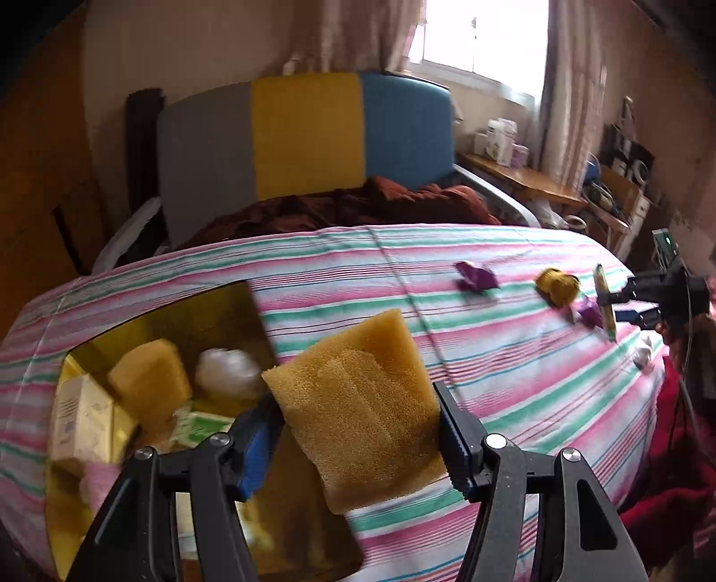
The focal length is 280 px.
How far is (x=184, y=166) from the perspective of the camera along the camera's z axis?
2.398ft

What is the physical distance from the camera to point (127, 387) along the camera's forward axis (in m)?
0.15

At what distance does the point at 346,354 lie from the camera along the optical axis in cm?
10.2

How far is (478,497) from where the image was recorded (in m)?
0.06

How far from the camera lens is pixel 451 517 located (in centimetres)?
16.0

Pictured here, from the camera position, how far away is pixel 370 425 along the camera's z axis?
9.1 cm

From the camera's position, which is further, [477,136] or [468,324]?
[477,136]

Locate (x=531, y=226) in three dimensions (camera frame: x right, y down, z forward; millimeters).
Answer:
(511, -252, 652)

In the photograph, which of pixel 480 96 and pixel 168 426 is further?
pixel 480 96

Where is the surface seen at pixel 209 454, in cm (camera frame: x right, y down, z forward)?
(-4.3, 4.1, 6.4)

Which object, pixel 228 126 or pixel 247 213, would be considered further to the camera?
pixel 228 126

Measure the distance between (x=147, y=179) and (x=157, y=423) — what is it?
106.1 centimetres

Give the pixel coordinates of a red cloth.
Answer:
(671,469)

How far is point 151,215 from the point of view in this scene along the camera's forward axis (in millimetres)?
710

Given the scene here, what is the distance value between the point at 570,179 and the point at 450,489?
5.983 feet

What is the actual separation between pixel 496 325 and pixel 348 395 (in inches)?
11.45

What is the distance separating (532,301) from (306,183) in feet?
2.63

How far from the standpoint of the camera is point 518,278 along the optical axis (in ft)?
1.33

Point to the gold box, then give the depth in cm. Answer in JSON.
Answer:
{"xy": [215, 308], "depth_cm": 27.9}

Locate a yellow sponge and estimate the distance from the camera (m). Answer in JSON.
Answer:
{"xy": [358, 408], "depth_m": 0.093}
